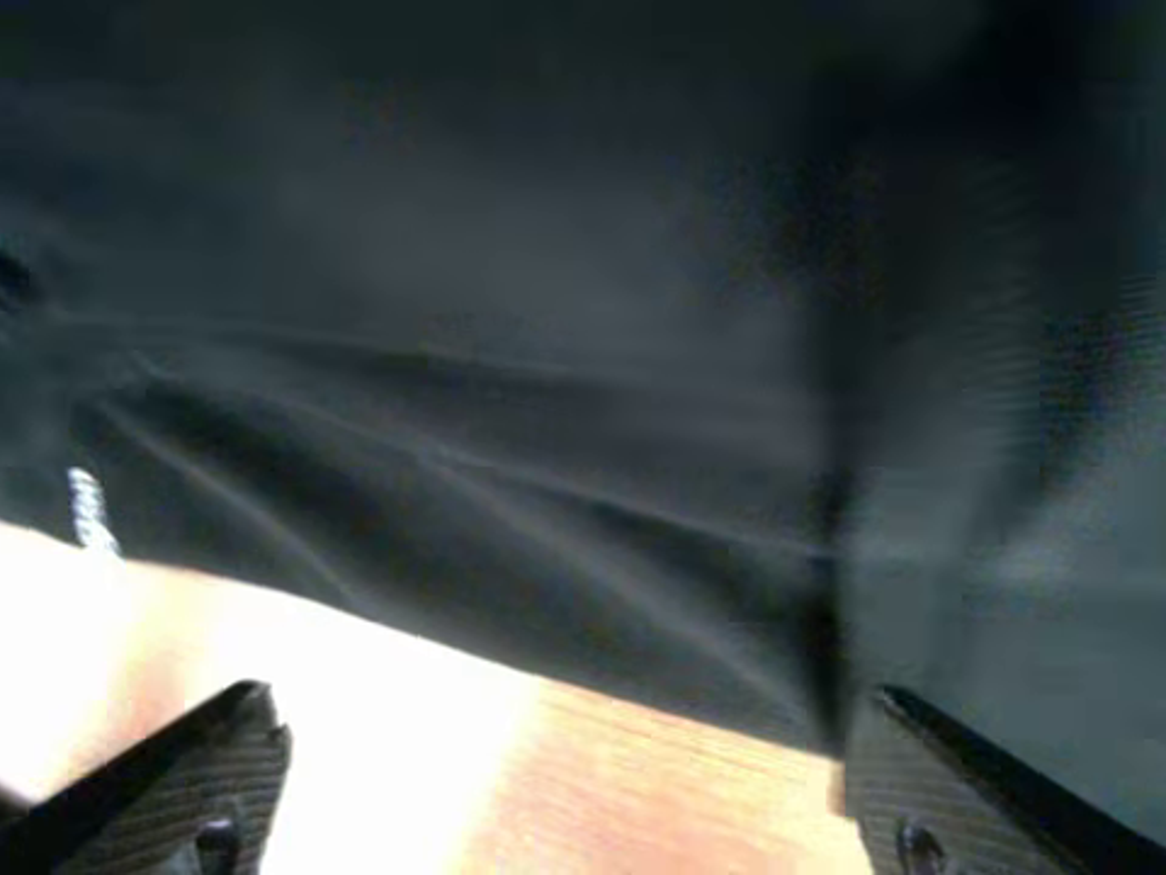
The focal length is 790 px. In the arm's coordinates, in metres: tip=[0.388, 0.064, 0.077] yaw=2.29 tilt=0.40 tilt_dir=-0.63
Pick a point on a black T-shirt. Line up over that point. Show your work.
Black T-shirt: at (732, 351)
Spot straight below the gripper: (710, 441)
Error right in the image ≈ 0.003 m
Error up in the image ≈ 0.020 m
Image right, in the arm's axes = (cos(yaw), sin(yaw)) = (cos(2.29), sin(2.29)) = (-0.659, 0.752)
Image up, in the arm's axes = (-sin(yaw), cos(yaw)) = (-0.752, -0.659)
Move = error right · image right + error up · image up = 0.003 · (-0.659, 0.752) + 0.020 · (-0.752, -0.659) = (-0.017, -0.011) m
Goal = tip + move = (0.388, 0.064) + (-0.017, -0.011) = (0.371, 0.053) m
Distance to move = √((-0.017)² + (-0.011)²) = 0.02025 m
Already lined up (within 0.02 m)? 0.02025 ≥ 0.02, so no
